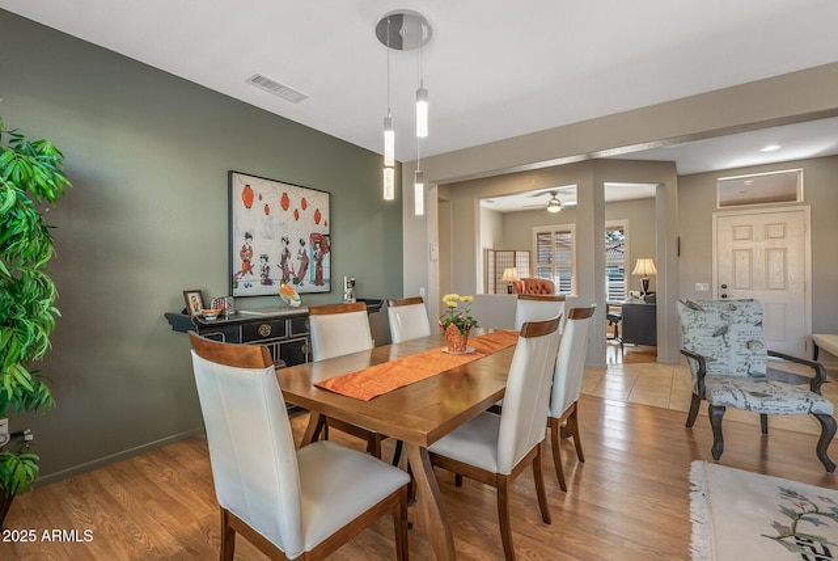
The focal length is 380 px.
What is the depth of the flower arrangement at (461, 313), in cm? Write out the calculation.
Endpoints: (462, 295), (462, 334)
True size ≈ 24.0 cm
Apparent size = 334 - 295 = 39 px
Distance = focal length × true size / apparent size = 380 × 24.0 / 39 = 233.8 cm
